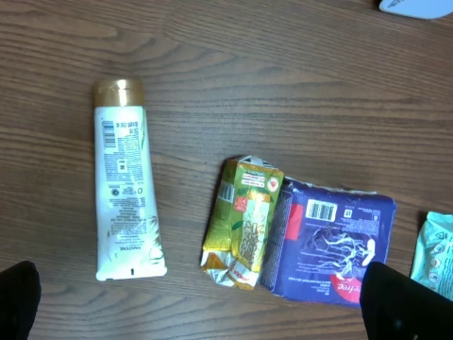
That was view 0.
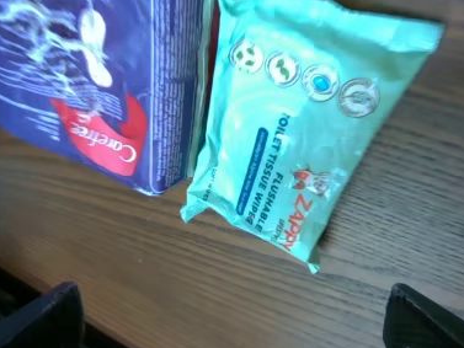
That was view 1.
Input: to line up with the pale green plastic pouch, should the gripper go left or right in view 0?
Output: right
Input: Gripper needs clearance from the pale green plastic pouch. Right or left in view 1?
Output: left
